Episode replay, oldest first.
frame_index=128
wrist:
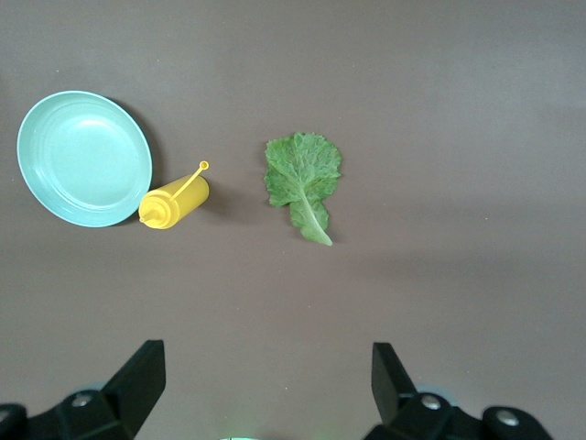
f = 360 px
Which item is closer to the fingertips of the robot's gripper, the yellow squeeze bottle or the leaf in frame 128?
the yellow squeeze bottle
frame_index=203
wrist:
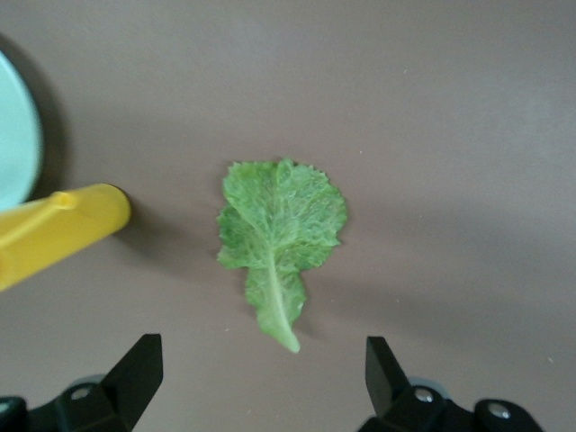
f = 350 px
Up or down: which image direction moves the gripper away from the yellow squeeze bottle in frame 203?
down
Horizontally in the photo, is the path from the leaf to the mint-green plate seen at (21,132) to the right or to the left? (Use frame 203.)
left
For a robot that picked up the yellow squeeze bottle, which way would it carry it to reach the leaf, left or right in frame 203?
right
